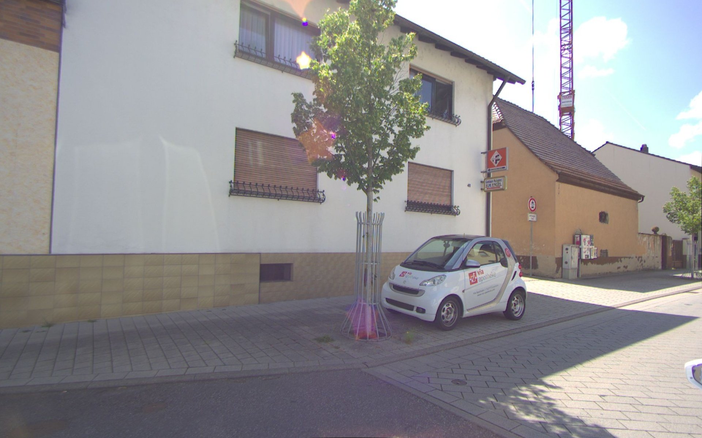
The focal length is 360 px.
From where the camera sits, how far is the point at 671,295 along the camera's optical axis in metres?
10.6

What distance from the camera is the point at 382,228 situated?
31.7 feet

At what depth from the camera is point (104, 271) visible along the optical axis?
235 inches

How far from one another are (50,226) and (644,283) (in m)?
17.6

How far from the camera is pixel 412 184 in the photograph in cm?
1048

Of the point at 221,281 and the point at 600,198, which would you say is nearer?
the point at 221,281

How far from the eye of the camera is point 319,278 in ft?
27.9

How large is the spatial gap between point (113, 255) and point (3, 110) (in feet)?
8.35

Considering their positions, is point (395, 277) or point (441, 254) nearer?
point (395, 277)

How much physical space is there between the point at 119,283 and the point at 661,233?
3010 centimetres

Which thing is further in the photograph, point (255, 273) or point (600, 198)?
point (600, 198)

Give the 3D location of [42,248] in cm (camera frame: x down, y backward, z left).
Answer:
(40, -562, 486)

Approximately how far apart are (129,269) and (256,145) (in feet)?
10.9

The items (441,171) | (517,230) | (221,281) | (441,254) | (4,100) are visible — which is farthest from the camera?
(517,230)

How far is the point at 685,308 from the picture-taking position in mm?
8430

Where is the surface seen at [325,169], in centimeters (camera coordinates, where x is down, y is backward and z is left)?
(-78, -565, 44)

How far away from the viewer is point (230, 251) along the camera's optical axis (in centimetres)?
722

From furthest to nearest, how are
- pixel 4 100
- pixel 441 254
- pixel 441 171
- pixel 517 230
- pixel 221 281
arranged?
pixel 517 230 > pixel 441 171 > pixel 441 254 > pixel 221 281 > pixel 4 100

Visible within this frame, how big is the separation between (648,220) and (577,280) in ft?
69.1

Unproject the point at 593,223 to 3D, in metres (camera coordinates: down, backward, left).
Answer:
(0.06, -17.56, -11.71)

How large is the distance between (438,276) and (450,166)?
6.18 m

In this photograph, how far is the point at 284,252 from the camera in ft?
26.1

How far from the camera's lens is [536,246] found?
15.6 meters
